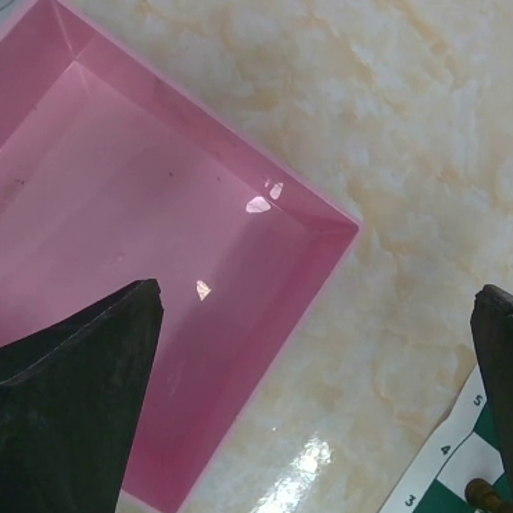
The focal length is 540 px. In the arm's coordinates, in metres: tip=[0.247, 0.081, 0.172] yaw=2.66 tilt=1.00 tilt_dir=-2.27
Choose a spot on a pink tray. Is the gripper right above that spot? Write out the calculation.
Pink tray: pixel (67, 179)
Going straight down, the gripper lands at: (227, 289)
Offset right in the picture: about -0.082 m
Offset up in the picture: about 0.056 m
Picture right, in the arm's axes = (cos(yaw), sin(yaw)) = (cos(2.66), sin(2.66)) = (-0.886, 0.463)
Picture up, in the arm's axes = (-sin(yaw), cos(yaw)) = (-0.463, -0.886)
Move = offset right * picture right + offset up * picture up = -0.082 * (-0.886, 0.463) + 0.056 * (-0.463, -0.886) = (0.047, -0.088) m
Goal = tip + move = (0.247, 0.081) + (0.047, -0.088) = (0.294, -0.007) m
Length of the move = sqrt(0.047^2 + (-0.088)^2) = 0.100 m
Lined up (within 0.02 m)? 0.100 >= 0.02, so no
